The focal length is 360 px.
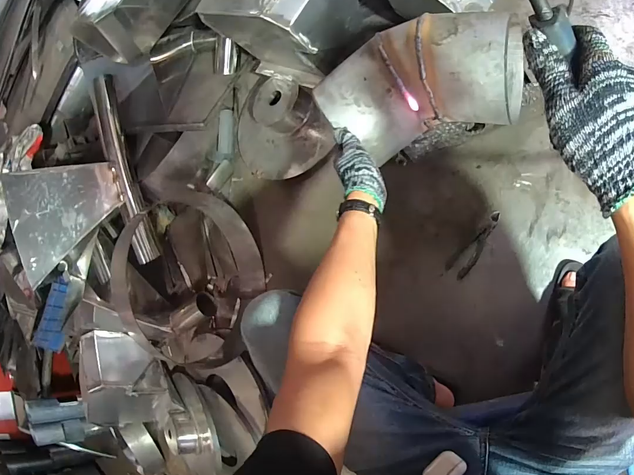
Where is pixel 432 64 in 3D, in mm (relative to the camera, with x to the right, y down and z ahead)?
(173, -279, 510)

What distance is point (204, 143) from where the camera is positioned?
3.477 feet

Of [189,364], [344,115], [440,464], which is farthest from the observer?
[189,364]

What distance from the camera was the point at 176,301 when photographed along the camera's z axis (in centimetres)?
126.5

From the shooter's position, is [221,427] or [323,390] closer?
[323,390]

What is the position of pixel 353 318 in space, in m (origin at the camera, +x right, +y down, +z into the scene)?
(0.041, 0.099, 0.431)

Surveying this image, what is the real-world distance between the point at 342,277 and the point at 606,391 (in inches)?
13.37

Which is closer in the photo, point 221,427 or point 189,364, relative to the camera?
point 221,427

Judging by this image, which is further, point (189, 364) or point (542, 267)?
point (189, 364)

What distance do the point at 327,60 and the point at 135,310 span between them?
4.019 ft

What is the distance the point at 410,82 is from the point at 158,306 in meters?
1.205

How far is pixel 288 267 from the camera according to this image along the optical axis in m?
1.022

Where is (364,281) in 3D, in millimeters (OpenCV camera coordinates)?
(61, 57, 466)

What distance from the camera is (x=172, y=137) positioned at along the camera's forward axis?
3.367 ft

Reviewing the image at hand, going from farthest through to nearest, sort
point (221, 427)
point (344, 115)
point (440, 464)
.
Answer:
1. point (221, 427)
2. point (344, 115)
3. point (440, 464)

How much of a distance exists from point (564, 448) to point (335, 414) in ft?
0.941

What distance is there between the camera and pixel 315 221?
97.5cm

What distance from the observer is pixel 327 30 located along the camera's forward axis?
75.2 centimetres

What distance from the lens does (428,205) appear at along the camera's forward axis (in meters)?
0.814

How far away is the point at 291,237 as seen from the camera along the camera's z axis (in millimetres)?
1022

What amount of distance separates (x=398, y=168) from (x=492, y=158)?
234mm

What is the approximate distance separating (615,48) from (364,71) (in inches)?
26.50

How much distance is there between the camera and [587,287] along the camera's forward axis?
0.961ft
